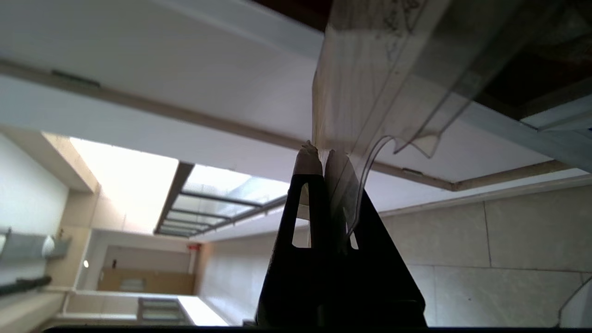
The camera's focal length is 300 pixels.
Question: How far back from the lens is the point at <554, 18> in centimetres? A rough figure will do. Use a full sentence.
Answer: Measured from the camera, the point at <554, 18> is 31 centimeters away.

